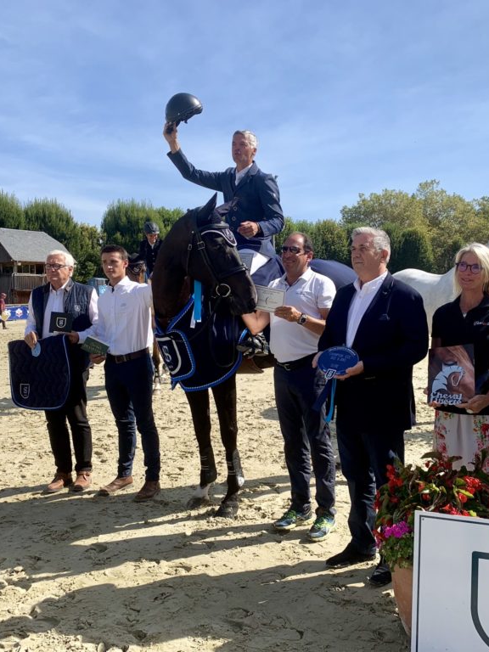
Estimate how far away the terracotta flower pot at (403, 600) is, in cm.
244.1
